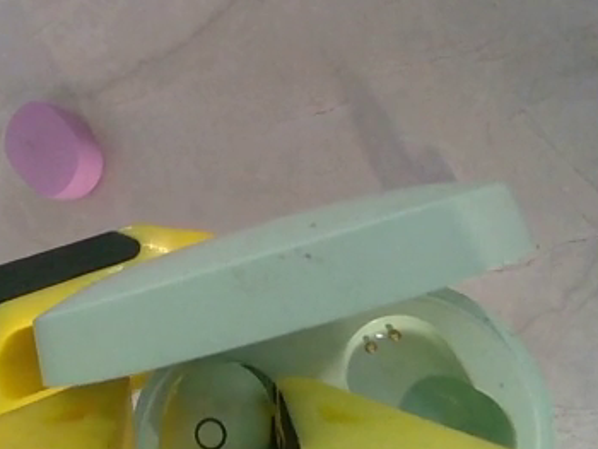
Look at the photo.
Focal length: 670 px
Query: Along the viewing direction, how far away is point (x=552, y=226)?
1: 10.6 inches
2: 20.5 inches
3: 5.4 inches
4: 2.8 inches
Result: 1
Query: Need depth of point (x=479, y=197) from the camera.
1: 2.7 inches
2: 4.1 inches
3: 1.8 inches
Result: 1
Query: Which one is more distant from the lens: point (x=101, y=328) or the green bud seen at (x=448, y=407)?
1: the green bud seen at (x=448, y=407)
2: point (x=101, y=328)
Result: 1
